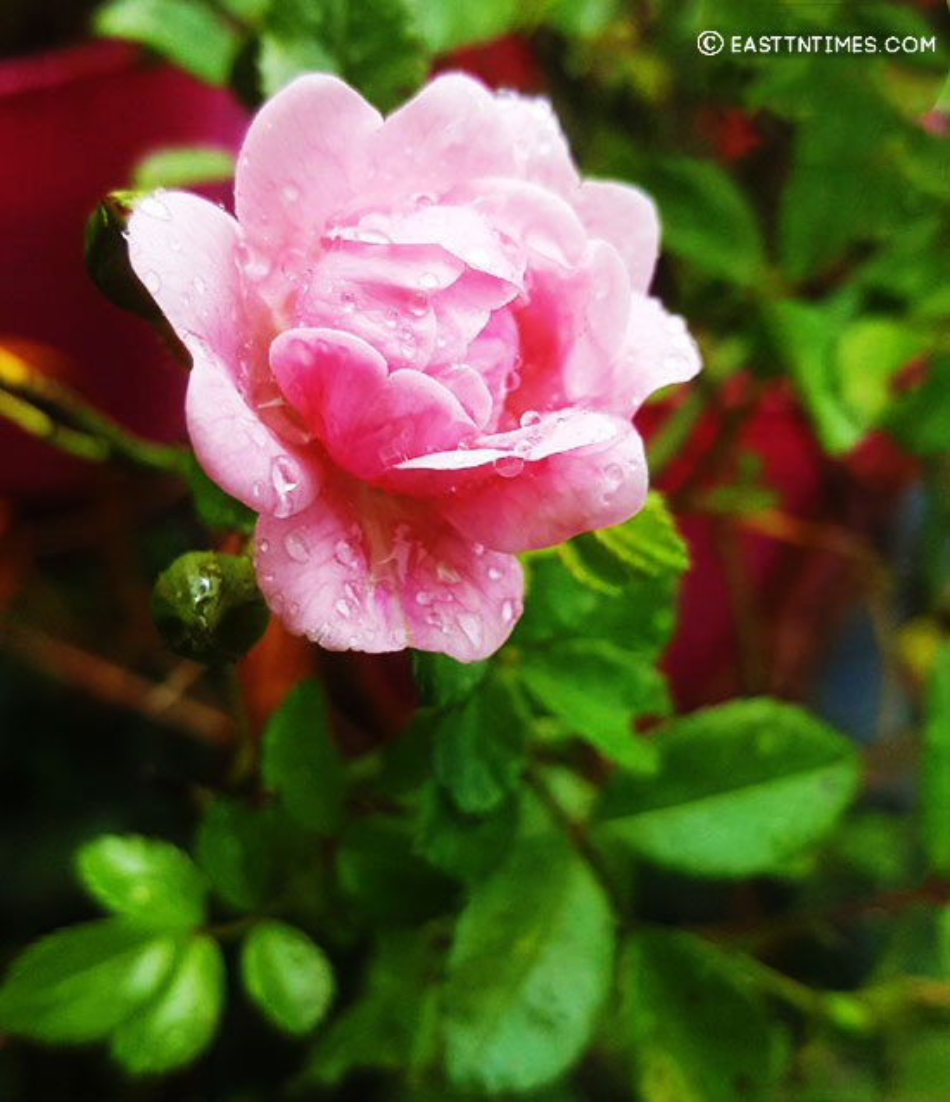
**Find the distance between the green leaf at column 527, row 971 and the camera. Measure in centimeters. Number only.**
17

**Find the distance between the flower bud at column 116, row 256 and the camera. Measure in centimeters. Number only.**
14

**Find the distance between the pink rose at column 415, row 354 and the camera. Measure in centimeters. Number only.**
13

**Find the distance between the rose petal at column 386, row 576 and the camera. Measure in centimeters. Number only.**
14

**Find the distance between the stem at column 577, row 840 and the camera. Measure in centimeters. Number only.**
18

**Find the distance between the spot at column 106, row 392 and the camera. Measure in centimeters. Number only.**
26

